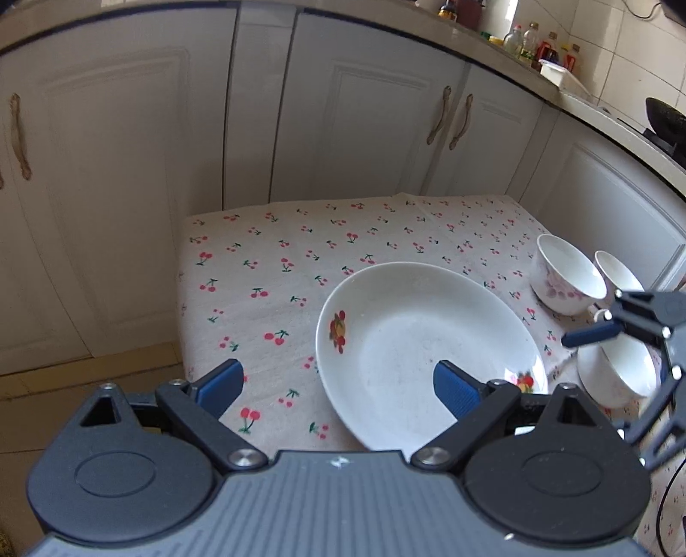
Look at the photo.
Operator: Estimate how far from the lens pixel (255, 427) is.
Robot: About 180mm
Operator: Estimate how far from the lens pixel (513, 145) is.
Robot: About 766mm
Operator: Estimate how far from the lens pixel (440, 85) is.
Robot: About 541mm
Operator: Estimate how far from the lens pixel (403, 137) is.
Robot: About 608mm
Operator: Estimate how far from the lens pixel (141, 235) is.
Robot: About 487mm
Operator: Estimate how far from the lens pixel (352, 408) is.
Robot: About 185mm
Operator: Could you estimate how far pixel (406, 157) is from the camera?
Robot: About 649mm
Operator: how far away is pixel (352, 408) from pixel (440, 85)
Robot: About 640mm
